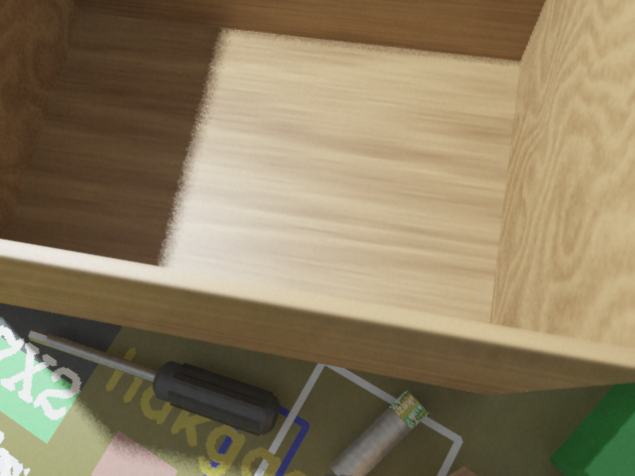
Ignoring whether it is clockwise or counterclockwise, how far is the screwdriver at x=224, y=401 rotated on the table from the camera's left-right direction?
18°.
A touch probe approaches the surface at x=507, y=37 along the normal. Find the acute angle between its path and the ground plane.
0°.
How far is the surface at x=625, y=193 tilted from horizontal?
90°.
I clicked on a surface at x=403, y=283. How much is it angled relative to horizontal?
0°.
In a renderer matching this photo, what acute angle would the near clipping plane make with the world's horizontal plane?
16°.
